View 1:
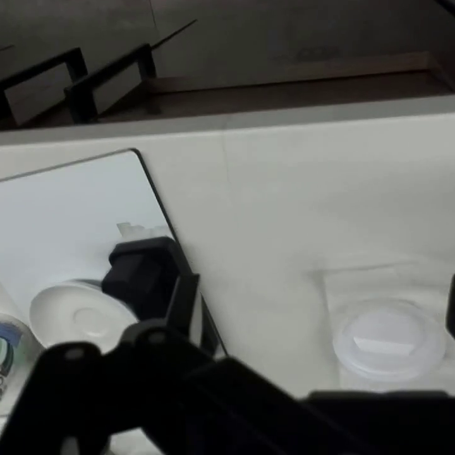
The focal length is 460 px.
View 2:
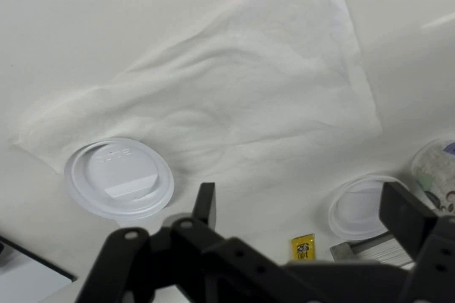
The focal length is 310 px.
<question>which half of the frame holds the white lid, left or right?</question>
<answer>left</answer>
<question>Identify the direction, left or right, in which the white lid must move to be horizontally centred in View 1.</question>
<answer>left</answer>
